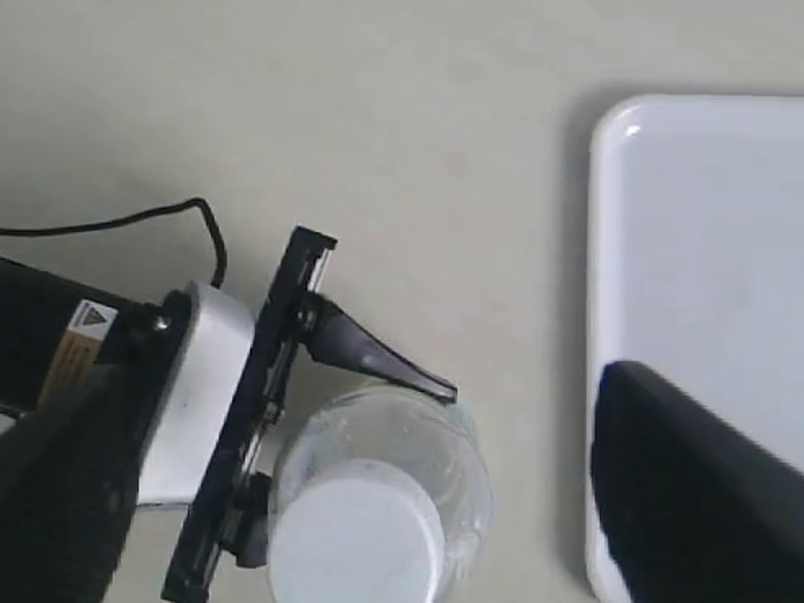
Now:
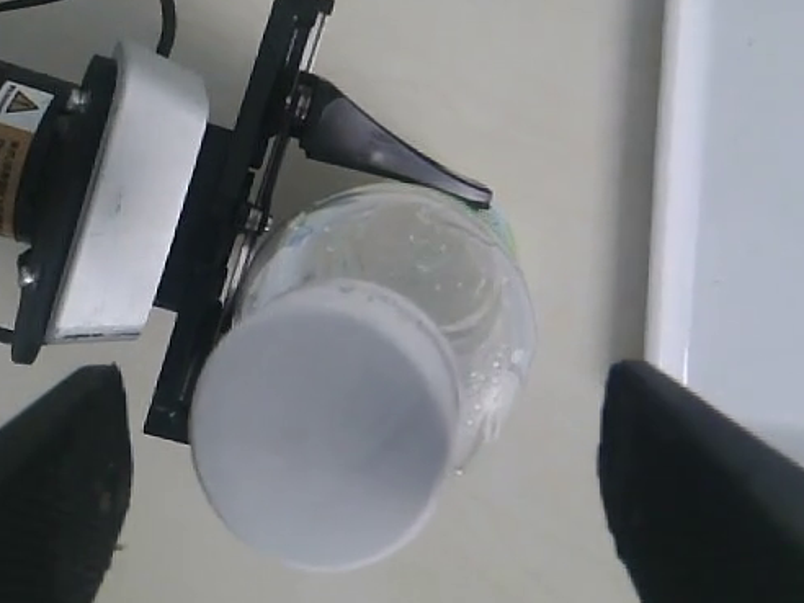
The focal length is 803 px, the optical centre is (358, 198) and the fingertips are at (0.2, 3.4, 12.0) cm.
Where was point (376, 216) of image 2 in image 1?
[378, 413]
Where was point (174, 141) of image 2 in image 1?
[229, 355]
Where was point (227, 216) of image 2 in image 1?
[251, 409]
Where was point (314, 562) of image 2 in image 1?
out of view
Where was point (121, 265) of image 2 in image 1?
[184, 449]
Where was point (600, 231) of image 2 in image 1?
[543, 423]
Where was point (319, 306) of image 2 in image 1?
[354, 477]
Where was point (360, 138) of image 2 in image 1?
[355, 345]
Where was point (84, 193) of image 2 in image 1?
[160, 393]
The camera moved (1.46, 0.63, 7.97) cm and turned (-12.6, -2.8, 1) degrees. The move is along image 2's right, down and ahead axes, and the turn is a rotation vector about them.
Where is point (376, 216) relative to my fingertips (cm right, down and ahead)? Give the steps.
Match in image 1: (378, 413)
Lens distortion: small
Corrected for the turn = (378, 413) rotated by (12.6, 2.8, -1) degrees = (418, 231)
Disparity in x = 418 - 376 = 42 px
Pixels from centre = 418 - 358 = 60 px
Depth = (focal length · move right - pixels from centre · move ahead) / disparity = (803 · 1.46 - 60 · 7.97) / 42 = (1172.38 - 478.2) / 42 = 694.18 / 42 = 16.5 cm
Right of the camera = (x - centre x) · depth / focal length = (376 - 358) · 16.5 / 803 = 0.4 cm
Down from the camera = (y - centre y) · depth / focal length = (216 - 198) · 16.5 / 803 = 0.4 cm
From the fingertips = (right, down, depth) - fingertips = (0.4, 0.4, 16.5) - (0.2, 3.4, 12.0) = (0.2, -3.0, 4.5) cm
Between the fingers? no
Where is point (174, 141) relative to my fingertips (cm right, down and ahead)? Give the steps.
Match in image 1: (229, 355)
Lens distortion: small
Corrected for the turn = (229, 355) rotated by (12.6, 2.8, -1) degrees = (272, 178)
Disparity in x = 272 - 174 = 98 px
Pixels from centre = 272 - 358 = -86 px
Depth = (focal length · move right - pixels from centre · move ahead) / disparity = (803 · 1.46 - (-86) · 7.97) / 98 = (1172.38 - (-685.42)) / 98 = 1857.8 / 98 = 19.0 cm
Right of the camera = (x - centre x) · depth / focal length = (174 - 358) · 19.0 / 803 = -4.4 cm
Down from the camera = (y - centre y) · depth / focal length = (141 - 198) · 19.0 / 803 = -1.3 cm
From the fingertips = (right, down, depth) - fingertips = (-4.4, -1.3, 19.0) - (0.2, 3.4, 12.0) = (-4.6, -4.7, 7.0) cm
Between the fingers? no
